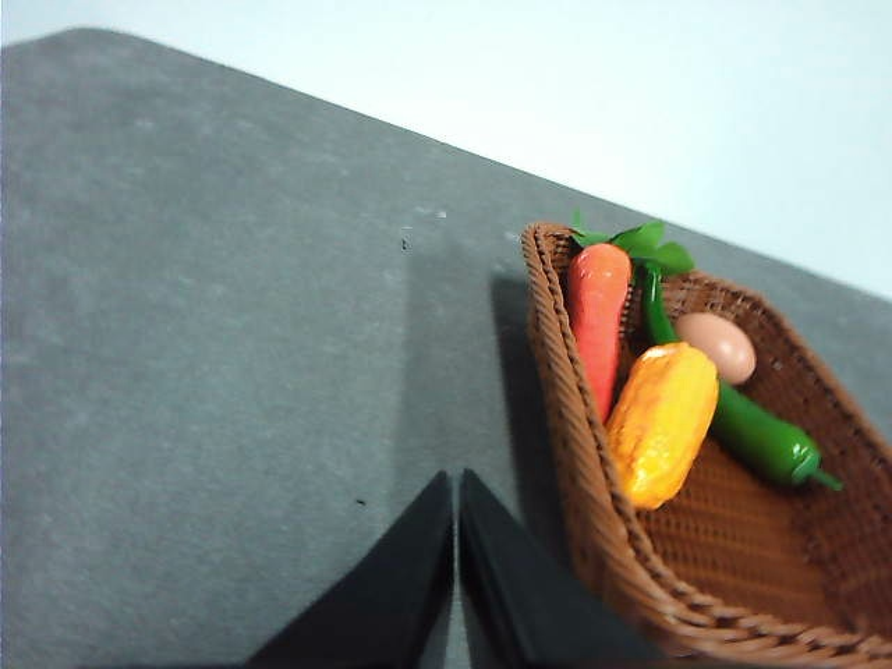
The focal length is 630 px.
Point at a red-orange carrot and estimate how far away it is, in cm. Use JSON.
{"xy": [600, 314], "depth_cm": 37.0}
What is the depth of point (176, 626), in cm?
20.3
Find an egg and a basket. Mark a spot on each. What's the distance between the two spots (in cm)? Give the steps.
Egg: at (717, 346), depth ≈ 41.5 cm
Basket: at (586, 474), depth ≈ 23.5 cm
Difference across the image ≈ 13.0 cm
Depth difference = 41.5 − 23.5 = 18.0 cm
Straight-line distance = √(difference across the image² + depth difference²) = √(13.0² + 18.0²) = 22.2 cm
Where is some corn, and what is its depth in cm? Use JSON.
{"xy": [662, 420], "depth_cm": 29.3}
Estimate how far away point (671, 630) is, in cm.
19.5
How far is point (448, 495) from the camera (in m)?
0.109
